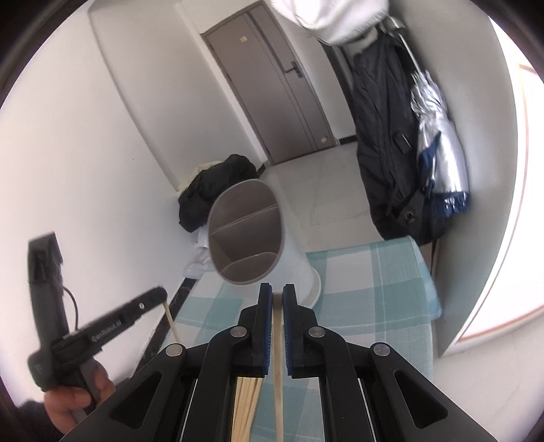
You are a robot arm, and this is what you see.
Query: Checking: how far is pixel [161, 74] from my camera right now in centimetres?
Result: 114.9 cm
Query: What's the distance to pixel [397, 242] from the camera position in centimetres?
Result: 30.2 cm
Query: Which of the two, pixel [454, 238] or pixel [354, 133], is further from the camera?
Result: pixel [354, 133]
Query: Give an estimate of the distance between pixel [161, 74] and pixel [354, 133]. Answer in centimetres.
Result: 205.6 cm
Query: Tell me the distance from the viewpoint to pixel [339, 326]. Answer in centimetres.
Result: 24.6 cm
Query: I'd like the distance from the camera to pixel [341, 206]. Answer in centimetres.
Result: 122.8 cm
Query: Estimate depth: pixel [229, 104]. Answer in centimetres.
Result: 203.2 cm
